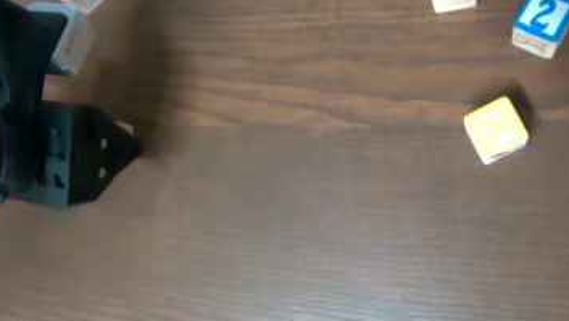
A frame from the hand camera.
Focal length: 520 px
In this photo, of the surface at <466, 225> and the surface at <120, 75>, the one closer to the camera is the surface at <466, 225>.
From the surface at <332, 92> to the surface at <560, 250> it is 0.19 m.
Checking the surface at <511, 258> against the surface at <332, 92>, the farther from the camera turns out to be the surface at <332, 92>.
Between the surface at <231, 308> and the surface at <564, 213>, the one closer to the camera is the surface at <564, 213>.
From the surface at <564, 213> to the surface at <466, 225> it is 0.06 m.
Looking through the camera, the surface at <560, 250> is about 0.32 m away.
